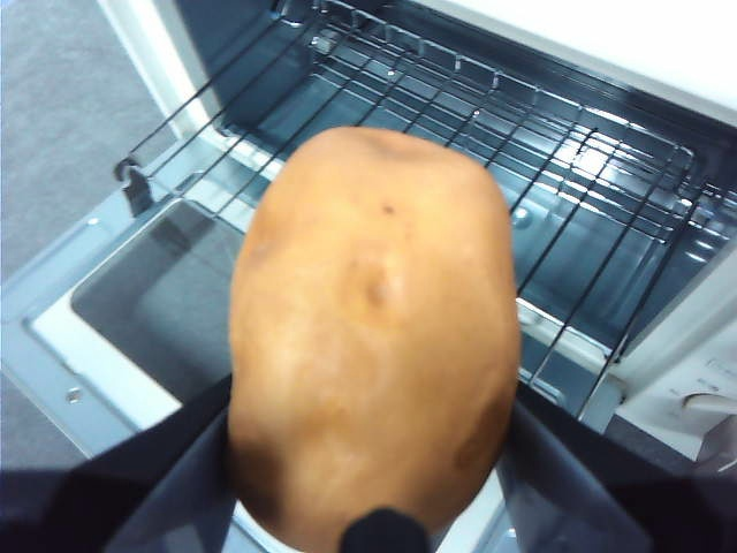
Prompt: Say the depth of pixel <298, 395>. (Unit: cm)
Response: 8.2cm

Prompt: Seen from the camera, which is farther off, pixel <50, 31> or the orange-brown potato seen at <371, 334>?
Response: Pixel <50, 31>

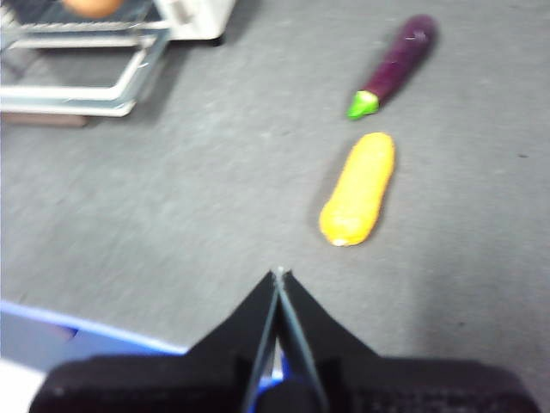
Prompt: Say the depth of the bumpy yellow corn cob seen at <360, 188>. (Unit: cm)
Response: 35.0cm

Prompt: Seen from the camera, which is farther off, pixel <38, 298> or pixel <469, 56>?
Response: Pixel <469, 56>

